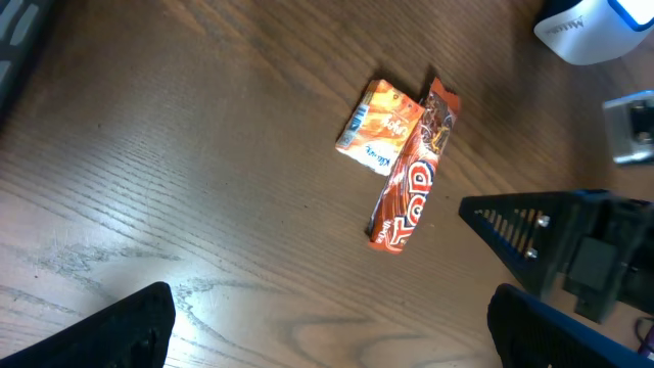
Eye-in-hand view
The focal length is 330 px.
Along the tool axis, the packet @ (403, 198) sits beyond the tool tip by 21.8 centimeters.
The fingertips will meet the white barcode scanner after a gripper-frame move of 25.5 centimeters right, 6.7 centimeters up and 28.4 centimeters forward.
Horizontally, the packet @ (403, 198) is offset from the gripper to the right.
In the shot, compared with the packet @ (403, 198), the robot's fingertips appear lower.
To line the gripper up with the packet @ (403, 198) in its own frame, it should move 7.3 centimeters right and 8.4 centimeters down.
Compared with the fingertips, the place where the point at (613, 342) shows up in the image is lower.
